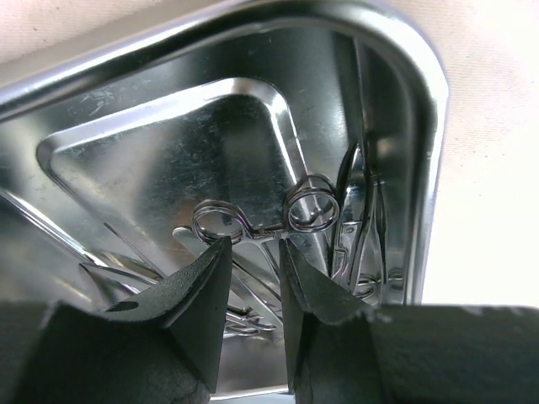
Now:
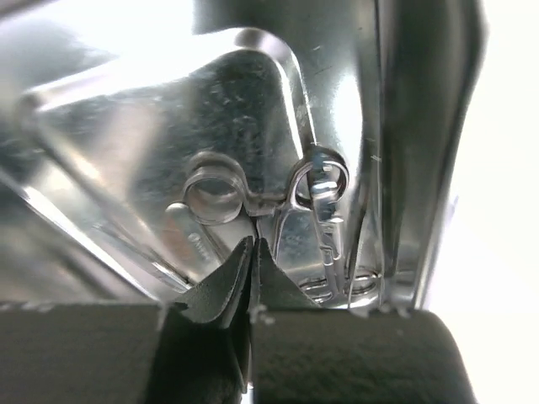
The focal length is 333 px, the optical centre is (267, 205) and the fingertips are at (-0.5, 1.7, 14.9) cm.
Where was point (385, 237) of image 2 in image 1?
[380, 251]
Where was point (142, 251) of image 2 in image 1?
[155, 268]
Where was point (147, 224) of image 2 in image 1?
[156, 245]
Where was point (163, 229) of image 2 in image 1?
[171, 249]
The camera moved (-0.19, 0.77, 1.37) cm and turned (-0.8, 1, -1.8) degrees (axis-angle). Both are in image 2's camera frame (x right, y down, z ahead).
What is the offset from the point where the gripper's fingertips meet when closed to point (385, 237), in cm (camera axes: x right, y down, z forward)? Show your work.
Match in image 1: (380, 251)
Lens distortion: small
Corrected for the turn = (380, 251) rotated by (0.8, -1, 1.8) degrees = (372, 249)
Parallax in x = 372 − 385 = -13 px
Pixels from centre = 372 − 267 = 105 px
Depth = (focal length × move right − pixels from centre × move ahead) ÷ parallax = (333 × (-0.19) − 105 × 1.37) ÷ (-13) = (-63.27 − 143.85) ÷ (-13) = -207.12 ÷ (-13) = 15.9 cm
Right of the camera = (x − centre x) × depth ÷ focal length = (385 − 267) × 15.9 ÷ 333 = 5.6 cm
Down from the camera = (y − centre y) × depth ÷ focal length = (237 − 205) × 15.9 ÷ 333 = 1.5 cm
From the fingertips = (right, down, depth) − fingertips = (5.6, 1.5, 15.9) − (-0.5, 1.7, 14.9) = (6.1, -0.2, 1.0) cm
Between the fingers? no
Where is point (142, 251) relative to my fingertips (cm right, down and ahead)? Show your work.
Match in image 1: (155, 268)
Lens distortion: small
Corrected for the turn = (155, 268) rotated by (0.8, -1, 1.8) degrees = (147, 260)
Parallax in y = 260 − 251 = 9 px, too small to triangulate
Depth by eye ≈ 16.7 cm
Right of the camera = (x − centre x) × depth ÷ focal length = (142 − 267) × 16.7 ÷ 333 = -6.3 cm
Down from the camera = (y − centre y) × depth ÷ focal length = (251 − 205) × 16.7 ÷ 333 = 2.3 cm
From the fingertips = (right, down, depth) − fingertips = (-6.3, 2.3, 16.7) − (-0.5, 1.7, 14.9) = (-5.8, 0.6, 1.8) cm
Between the fingers? no
